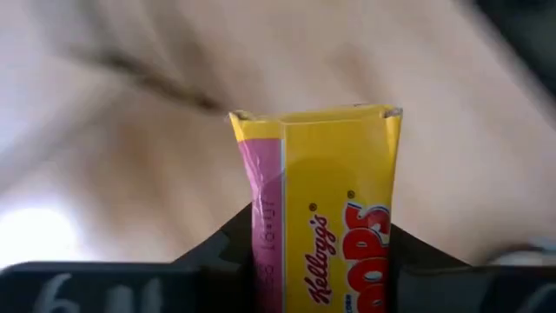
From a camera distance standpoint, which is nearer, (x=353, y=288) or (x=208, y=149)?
(x=353, y=288)

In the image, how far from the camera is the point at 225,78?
359 millimetres

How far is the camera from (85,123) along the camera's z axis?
41.1 centimetres

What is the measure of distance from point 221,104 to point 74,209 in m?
0.269

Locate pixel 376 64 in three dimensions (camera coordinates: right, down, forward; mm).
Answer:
(107, -104, 309)

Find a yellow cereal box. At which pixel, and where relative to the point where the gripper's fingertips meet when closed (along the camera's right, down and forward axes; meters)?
(340,209), offset (0.003, -0.008, -0.047)

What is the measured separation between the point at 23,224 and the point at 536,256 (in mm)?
652

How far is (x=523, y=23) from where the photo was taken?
0.905 ft

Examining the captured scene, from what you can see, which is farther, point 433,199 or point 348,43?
point 348,43

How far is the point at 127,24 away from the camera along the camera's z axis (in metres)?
0.405

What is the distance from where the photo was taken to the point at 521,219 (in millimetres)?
264

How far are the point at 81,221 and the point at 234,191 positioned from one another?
24.3 centimetres

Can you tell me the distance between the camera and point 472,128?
0.920ft

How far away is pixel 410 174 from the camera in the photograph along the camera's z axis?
29.2cm

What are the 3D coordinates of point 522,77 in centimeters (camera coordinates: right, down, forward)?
(23.8, -7.9, 27.3)

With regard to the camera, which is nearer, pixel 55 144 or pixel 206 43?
pixel 206 43

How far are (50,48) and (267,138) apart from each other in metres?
0.533

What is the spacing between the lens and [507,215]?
26.7cm
